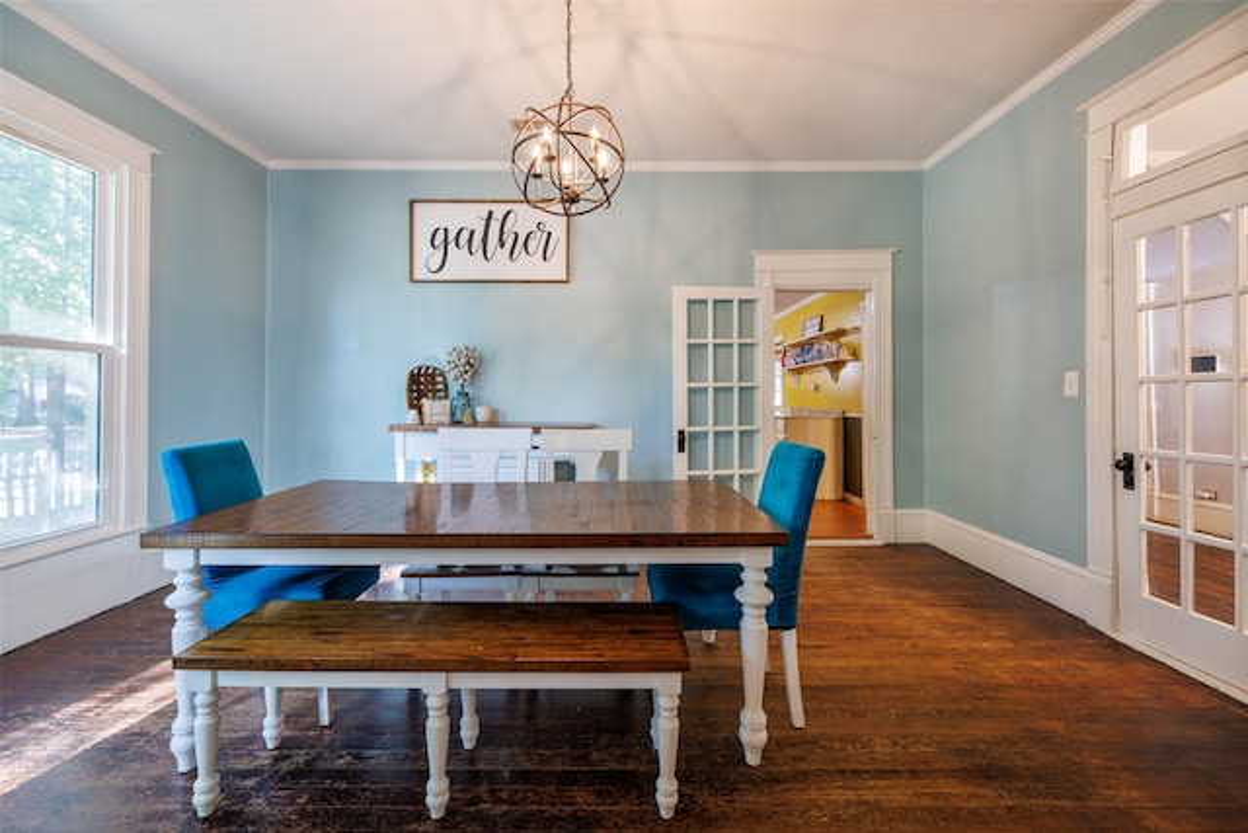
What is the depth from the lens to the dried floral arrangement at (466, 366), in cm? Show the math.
Edges: (464, 344), (464, 388)
Actual size across the view ≈ 32.1 cm
Size in pixels = 388 - 344 = 44 px
Focal length ≈ 520 px
Depth = focal length × actual size / size in pixels = 520 × 32.1 / 44 = 379.4 cm
